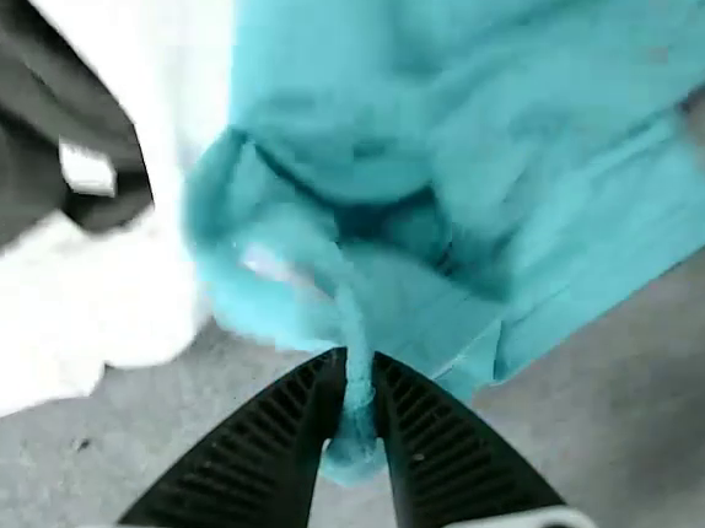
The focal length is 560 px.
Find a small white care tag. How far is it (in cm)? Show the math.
Pixel: (89, 171)
Edges: (61, 163), (114, 181)
Span in the image = sqrt((114 - 61)^2 + (181 - 163)^2) = 56 px
Real span: about 2.0 cm
Depth = focal length * real span / span in the image = 560 * 2.0 / 56 = 20.0 cm
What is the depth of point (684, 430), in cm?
24.5
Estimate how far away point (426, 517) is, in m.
0.082
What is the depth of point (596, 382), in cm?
24.1
